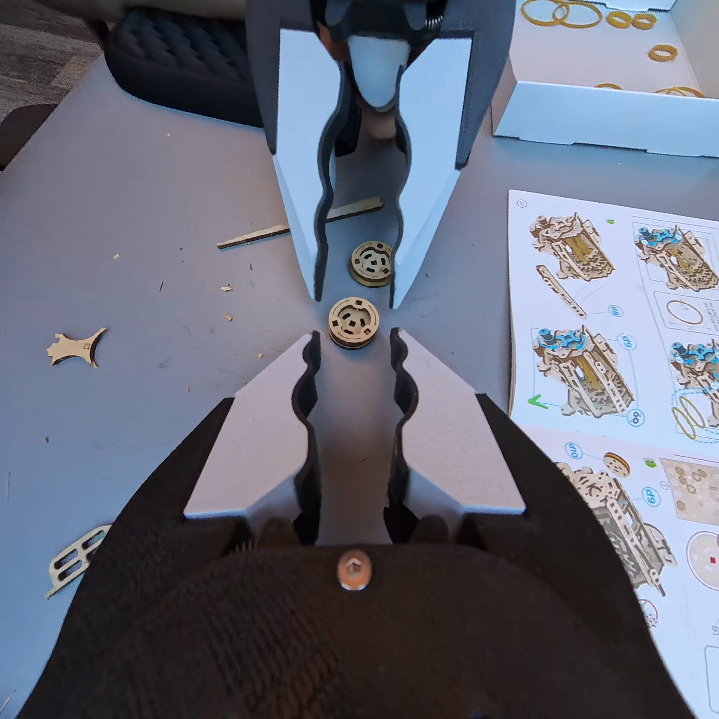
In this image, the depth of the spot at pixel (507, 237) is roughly 19 centimetres.
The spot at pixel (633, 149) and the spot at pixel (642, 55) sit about 11 centimetres from each other.
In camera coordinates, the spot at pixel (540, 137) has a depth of 21 centimetres.
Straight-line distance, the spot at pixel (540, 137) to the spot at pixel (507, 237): 9 centimetres.
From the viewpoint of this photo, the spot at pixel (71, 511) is 13 centimetres away.
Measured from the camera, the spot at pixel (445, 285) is 18 centimetres away.
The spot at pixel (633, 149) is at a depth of 22 centimetres.
